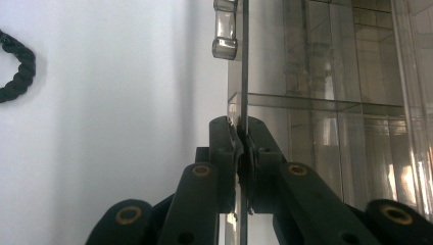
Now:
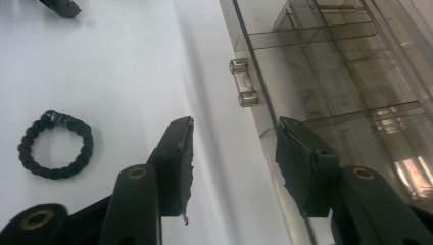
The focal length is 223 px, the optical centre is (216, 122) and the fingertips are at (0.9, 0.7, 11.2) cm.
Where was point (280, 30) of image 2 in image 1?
out of view
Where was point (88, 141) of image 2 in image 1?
[26, 68]
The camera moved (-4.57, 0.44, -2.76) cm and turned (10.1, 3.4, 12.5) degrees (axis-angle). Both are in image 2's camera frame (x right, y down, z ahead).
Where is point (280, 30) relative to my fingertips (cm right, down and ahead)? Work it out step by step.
Match in image 1: out of view, so can't triangulate
Depth by eye ≈ 26.3 cm
Right of the camera ≈ 7.6 cm
Down from the camera ≈ -11.0 cm
From the fingertips = (right, down, depth) - fingertips = (7.6, -11.0, 26.3) - (0.9, 0.7, 11.2) = (6.7, -11.7, 15.1) cm
Between the fingers? no
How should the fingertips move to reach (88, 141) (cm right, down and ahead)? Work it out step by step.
Match in image 1: (26, 68)
Lens distortion: small
Without the rotation = (26, 68) rotated by (-10.1, -3.4, -12.5) degrees = (1, 151)
Disparity in x = 1 - 88 = -87 px
Pixels from centre = 1 - 216 = -215 px
Depth = (focal length · move right - pixels from centre · move ahead) / disparity = (223 · (-4.57) - (-215) · (-2.76)) / (-87) = (-1019.11 - 593.4) / (-87) = -1612.51 / (-87) = 18.5 cm
Right of the camera = (x - centre x) · depth / focal length = (88 - 216) · 18.5 / 223 = -10.6 cm
Down from the camera = (y - centre y) · depth / focal length = (141 - 122) · 18.5 / 223 = 1.6 cm
From the fingertips = (right, down, depth) - fingertips = (-10.6, 1.6, 18.5) - (0.9, 0.7, 11.2) = (-11.5, 0.9, 7.3) cm
Between the fingers? no
